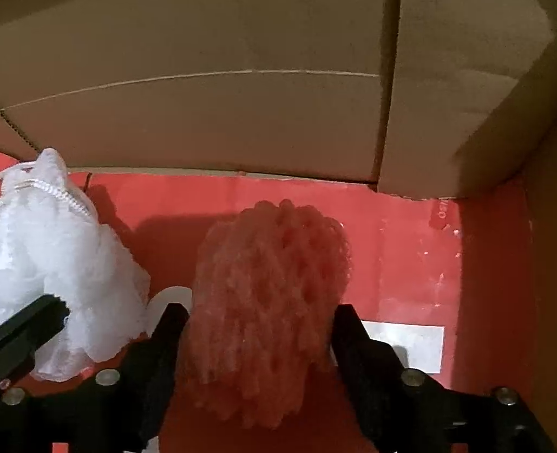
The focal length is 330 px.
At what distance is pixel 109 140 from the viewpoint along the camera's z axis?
15.2 centimetres

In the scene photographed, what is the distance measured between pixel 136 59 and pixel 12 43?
6.2 cm

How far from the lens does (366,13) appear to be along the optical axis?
2.89 inches

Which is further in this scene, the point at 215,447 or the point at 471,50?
the point at 215,447

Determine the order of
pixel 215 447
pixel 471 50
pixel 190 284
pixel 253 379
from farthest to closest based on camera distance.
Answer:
pixel 190 284, pixel 215 447, pixel 253 379, pixel 471 50

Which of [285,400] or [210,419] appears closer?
[285,400]

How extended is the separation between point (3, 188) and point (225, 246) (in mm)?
93

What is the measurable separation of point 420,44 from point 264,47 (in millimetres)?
46

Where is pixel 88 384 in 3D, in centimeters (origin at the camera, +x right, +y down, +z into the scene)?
(-4.9, 4.1, 6.9)

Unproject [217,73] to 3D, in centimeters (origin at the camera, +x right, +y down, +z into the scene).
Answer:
(-2.0, -5.2, 10.4)

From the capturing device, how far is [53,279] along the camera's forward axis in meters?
0.10

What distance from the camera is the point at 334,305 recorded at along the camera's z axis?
0.11 meters

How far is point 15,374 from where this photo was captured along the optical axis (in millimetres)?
80

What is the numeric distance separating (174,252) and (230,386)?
0.08 metres

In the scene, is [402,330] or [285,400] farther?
[402,330]

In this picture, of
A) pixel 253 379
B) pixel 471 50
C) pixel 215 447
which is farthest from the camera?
pixel 215 447

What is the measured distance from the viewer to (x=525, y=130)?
9.1 centimetres

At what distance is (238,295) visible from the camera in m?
0.10

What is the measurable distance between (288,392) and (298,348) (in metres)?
0.01

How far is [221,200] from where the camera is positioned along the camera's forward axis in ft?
0.53

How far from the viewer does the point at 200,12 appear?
3.21 inches

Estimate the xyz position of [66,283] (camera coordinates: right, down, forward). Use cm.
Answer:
(-7.3, 2.0, 9.8)

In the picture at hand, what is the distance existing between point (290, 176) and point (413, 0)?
10.2cm
